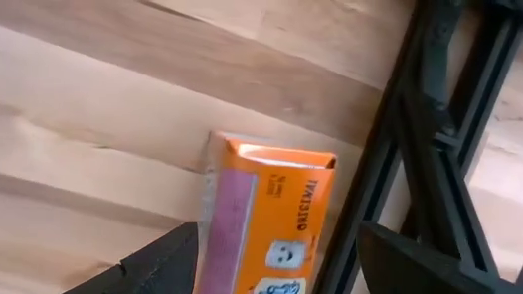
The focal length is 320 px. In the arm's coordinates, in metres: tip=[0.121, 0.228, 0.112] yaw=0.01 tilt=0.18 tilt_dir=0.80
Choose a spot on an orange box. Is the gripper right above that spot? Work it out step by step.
Orange box: pixel (274, 180)
Spot straight below the gripper: (281, 232)
Offset right in the image ≈ -0.003 m
Offset up in the image ≈ 0.018 m
Image right, in the arm's axes = (cos(yaw), sin(yaw)) = (cos(0.01), sin(0.01)) = (1.000, 0.010)
Image up, in the arm's axes = (-sin(yaw), cos(yaw)) = (-0.010, 1.000)
Move = offset right × image right + offset up × image up = -0.003 × (1.000, 0.010) + 0.018 × (-0.010, 1.000) = (-0.003, 0.018) m
Target = tip + move = (0.121, 0.228) + (-0.003, 0.018) = (0.118, 0.246) m
Length of the move = √((-0.003)² + 0.018²) = 0.018 m
Lined up (within 0.02 m)? 0.018 < 0.02, so yes
